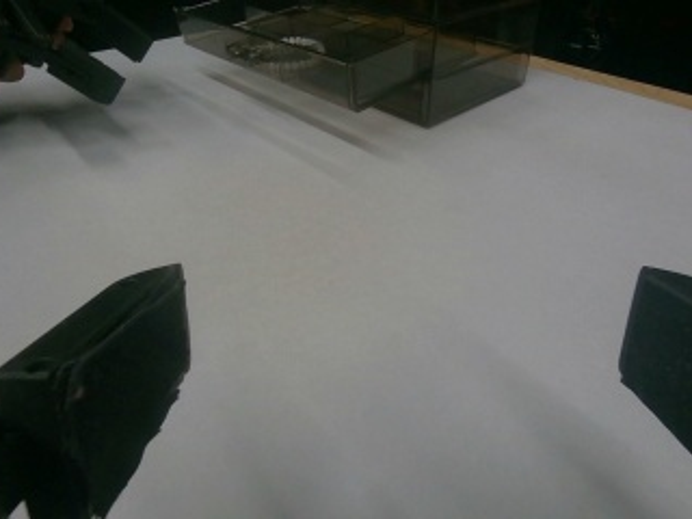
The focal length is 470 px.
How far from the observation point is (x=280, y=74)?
334 mm

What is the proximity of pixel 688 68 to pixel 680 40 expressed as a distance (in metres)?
0.08

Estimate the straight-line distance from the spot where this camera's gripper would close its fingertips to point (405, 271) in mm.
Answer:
112

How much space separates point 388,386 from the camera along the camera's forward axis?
174mm

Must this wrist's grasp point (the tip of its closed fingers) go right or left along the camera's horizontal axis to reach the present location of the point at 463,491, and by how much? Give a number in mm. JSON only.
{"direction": "right", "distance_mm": 25}

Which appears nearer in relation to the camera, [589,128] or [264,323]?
[264,323]

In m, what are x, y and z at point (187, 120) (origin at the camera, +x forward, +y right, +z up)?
(0.364, -0.122, 0.107)

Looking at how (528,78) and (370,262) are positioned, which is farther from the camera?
(528,78)

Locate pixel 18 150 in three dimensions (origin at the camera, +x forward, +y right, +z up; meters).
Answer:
(0.332, -0.229, 0.077)

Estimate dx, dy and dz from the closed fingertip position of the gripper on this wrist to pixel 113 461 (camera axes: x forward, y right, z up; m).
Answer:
(-0.046, -0.044, -0.022)

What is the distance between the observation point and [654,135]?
32.6cm

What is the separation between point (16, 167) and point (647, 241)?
1.258ft

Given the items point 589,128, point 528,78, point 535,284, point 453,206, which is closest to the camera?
point 535,284

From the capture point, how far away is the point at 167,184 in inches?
11.44

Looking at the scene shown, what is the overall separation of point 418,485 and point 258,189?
0.634 feet

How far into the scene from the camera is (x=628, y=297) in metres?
0.20

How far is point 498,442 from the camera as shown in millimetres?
155

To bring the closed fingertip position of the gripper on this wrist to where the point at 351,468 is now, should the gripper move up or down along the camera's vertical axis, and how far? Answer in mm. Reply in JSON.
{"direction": "down", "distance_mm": 60}

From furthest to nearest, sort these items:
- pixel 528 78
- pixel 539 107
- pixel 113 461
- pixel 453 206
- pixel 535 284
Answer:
pixel 528 78
pixel 539 107
pixel 453 206
pixel 535 284
pixel 113 461

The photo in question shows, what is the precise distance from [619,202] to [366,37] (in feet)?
0.69

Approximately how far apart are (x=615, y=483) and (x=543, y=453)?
0.85 inches

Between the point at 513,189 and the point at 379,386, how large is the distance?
0.528 feet

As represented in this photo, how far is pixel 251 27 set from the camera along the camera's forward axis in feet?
1.45

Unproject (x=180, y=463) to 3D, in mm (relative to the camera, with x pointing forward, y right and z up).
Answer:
(153, -54, -66)

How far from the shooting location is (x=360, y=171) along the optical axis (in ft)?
0.97

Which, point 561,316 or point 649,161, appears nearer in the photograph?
point 561,316

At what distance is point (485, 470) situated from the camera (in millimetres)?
148
